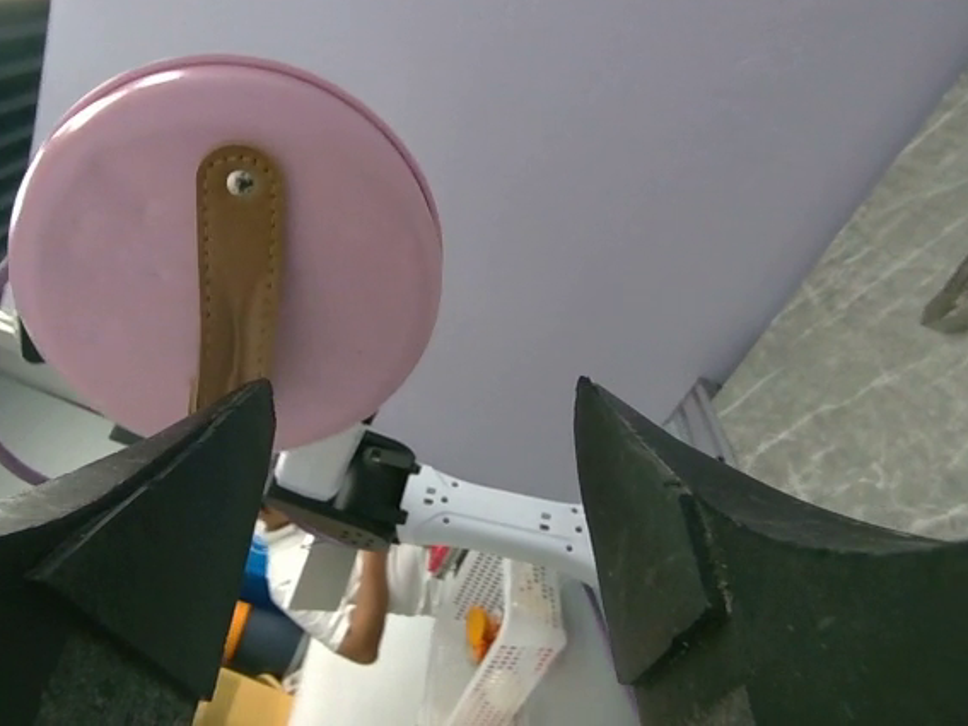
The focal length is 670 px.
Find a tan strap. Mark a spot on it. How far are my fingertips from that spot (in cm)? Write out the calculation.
Where the fingertips would meet: at (420, 396), depth ≈ 14.9 cm
Tan strap: at (239, 183), depth ≈ 14.7 cm
Ahead = object depth - fingertip depth = 14.7 - 14.9 = -0.2 cm
Right of the fingertips ≈ -4.0 cm
Down from the fingertips ≈ -4.7 cm
Straight-line distance = √(ahead² + right² + down²) = √((-0.2)² + (-4.0)² + (-4.7)²) = 6.2 cm
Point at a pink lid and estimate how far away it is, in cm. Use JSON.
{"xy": [103, 222], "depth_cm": 15.1}
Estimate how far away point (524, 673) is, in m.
0.923
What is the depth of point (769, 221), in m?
0.737
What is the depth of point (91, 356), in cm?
16.7
